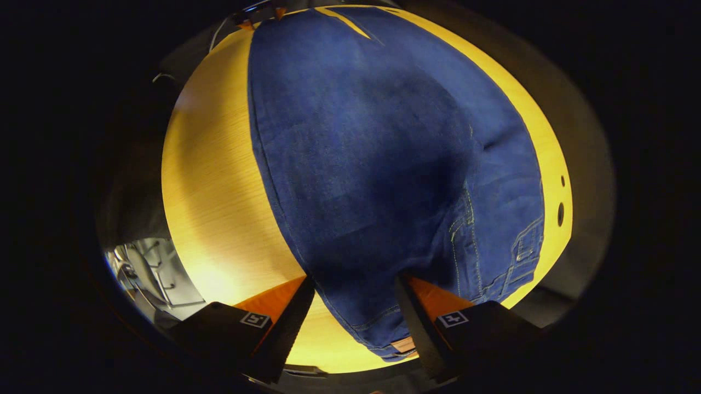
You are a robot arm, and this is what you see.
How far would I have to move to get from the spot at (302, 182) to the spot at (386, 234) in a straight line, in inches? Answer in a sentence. The Euclidean distance from the spot at (302, 182) to the spot at (386, 234) measures 3.1 in.
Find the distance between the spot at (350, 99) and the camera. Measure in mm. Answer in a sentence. From the lens, the spot at (350, 99) is about 128 mm away.
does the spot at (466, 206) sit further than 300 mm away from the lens No.
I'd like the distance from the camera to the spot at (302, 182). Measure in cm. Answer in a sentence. The spot at (302, 182) has a depth from the camera of 12.9 cm.
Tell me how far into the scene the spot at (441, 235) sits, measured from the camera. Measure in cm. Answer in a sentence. The spot at (441, 235) has a depth from the camera of 13.8 cm.
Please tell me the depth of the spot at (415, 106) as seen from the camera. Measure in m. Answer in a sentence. Looking through the camera, the spot at (415, 106) is about 0.131 m away.
